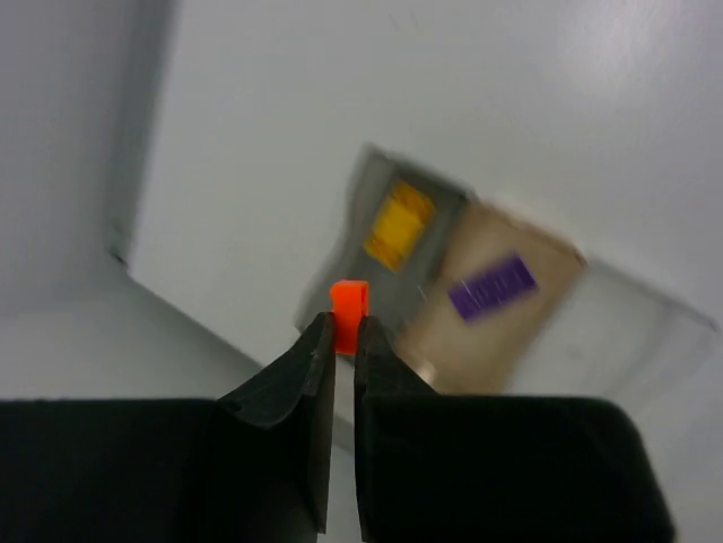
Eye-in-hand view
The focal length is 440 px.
1. What's the distance to point (x=301, y=28) from the camera position (centimeters)? Leave out the unit.
37.7
2. Pick the farther one: point (x=489, y=153) or point (x=70, y=134).
point (x=70, y=134)
3. Does point (x=583, y=20) or point (x=423, y=156) sit farther from the camera?
point (x=423, y=156)
4. Taking depth into account, what's the distance between point (x=321, y=388) and point (x=423, y=156) (centimeters)? Leave out the unit.
29.1
5. How far does the camera sit from point (x=197, y=182) (centimeters)? Leave out the unit.
45.6
6. Where along the depth axis is point (x=321, y=388), counting from the camera (centimeters)? Leave out the unit.
10.1
7. What's the 3D distance point (x=489, y=153) to point (x=301, y=28) (centimeters)? Leave out the unit.
19.6
